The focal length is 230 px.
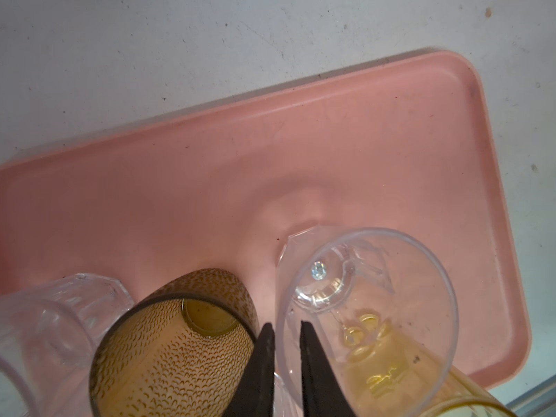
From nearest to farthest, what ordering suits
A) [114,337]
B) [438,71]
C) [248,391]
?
[248,391] < [114,337] < [438,71]

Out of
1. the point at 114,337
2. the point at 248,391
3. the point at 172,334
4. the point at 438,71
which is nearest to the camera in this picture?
the point at 248,391

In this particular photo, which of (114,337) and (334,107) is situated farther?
(334,107)

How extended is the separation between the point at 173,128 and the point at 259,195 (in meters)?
0.077

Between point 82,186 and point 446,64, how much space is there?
295 millimetres

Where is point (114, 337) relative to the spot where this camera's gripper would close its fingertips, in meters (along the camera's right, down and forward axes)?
(-0.073, 0.002, 0.008)

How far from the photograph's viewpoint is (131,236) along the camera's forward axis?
0.177 m

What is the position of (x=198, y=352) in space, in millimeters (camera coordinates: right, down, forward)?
(-55, 94, 167)

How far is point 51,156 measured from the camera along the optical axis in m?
0.167

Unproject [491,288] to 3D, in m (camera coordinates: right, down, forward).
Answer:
(0.193, 0.068, 0.203)

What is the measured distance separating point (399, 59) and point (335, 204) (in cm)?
12.6

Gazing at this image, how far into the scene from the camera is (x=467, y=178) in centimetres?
19.6

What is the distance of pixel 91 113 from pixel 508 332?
1.270 feet

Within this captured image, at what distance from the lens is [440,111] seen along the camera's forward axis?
0.191 m

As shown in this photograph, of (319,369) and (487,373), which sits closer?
(319,369)

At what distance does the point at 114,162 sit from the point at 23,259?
0.088 meters

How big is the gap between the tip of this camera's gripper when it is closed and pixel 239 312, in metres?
0.025

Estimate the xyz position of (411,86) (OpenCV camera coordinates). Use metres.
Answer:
(0.112, -0.095, 0.188)

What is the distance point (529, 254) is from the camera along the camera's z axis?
208mm

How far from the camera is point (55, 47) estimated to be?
16.9cm

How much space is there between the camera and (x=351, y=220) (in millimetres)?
189

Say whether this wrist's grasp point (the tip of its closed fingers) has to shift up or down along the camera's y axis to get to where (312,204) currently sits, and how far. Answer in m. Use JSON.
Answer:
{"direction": "up", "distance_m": 0.052}

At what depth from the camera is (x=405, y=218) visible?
19.3cm

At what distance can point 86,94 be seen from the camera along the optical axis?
17.2 cm

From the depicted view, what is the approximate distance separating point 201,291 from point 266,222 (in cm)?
8.4

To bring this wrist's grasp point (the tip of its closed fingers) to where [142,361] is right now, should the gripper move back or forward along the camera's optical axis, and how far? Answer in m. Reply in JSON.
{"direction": "forward", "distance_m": 0.034}

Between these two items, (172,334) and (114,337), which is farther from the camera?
(172,334)
